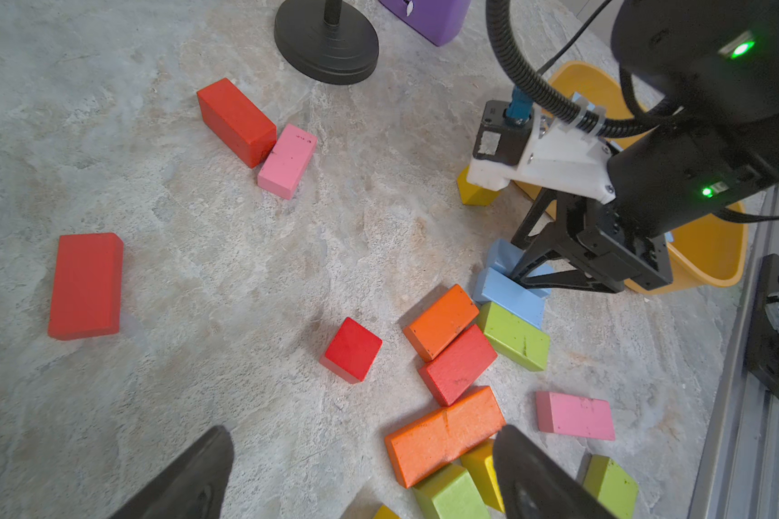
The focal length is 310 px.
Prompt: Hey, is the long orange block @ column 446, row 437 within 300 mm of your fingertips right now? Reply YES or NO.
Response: YES

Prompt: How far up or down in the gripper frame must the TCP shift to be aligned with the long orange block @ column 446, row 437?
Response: down 103 mm

